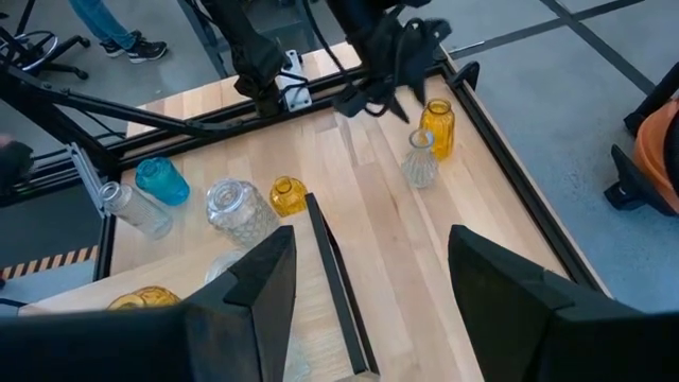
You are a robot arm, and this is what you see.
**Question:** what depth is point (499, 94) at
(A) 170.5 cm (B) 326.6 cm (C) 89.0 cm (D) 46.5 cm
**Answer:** A

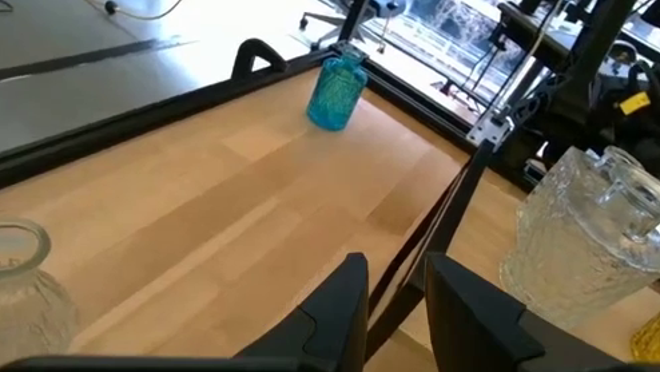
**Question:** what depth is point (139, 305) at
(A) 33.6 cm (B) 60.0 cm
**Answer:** A

